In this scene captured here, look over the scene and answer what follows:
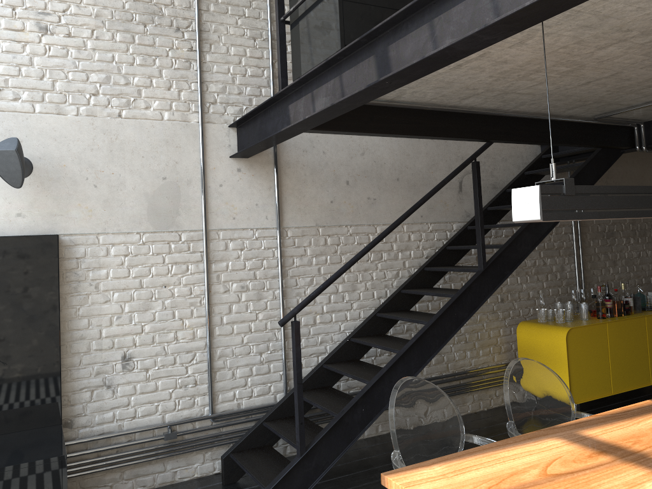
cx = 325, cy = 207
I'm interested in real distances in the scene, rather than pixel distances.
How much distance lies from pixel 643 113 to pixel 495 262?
170 cm

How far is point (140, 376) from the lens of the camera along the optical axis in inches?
149

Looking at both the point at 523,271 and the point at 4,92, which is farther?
the point at 523,271

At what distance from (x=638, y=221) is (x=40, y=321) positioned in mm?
6044

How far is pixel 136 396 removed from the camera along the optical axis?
378 cm

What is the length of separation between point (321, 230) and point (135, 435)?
197 cm

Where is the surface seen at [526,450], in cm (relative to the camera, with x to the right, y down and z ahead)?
(79, 96, 222)

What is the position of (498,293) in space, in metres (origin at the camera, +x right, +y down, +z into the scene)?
(1.63, 0.81, 5.32)

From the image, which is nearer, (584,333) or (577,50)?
(577,50)

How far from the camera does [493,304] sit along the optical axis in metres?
5.28

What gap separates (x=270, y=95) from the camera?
4.38 meters

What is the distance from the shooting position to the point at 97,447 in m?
3.62

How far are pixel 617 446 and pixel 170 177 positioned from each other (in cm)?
308

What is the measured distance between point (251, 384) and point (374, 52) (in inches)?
105

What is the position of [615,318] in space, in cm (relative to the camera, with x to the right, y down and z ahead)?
(265, 101, 515)

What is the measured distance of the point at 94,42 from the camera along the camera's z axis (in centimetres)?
383

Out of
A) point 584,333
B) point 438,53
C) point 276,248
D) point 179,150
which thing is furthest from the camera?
point 584,333

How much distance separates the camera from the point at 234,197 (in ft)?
13.8

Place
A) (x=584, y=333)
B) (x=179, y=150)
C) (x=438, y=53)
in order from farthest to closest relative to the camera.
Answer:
(x=584, y=333) > (x=179, y=150) > (x=438, y=53)

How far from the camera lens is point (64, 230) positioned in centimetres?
365

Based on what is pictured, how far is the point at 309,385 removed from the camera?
4111 mm

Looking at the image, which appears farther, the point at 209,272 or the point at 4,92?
the point at 209,272

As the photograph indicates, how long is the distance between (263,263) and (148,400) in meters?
1.23
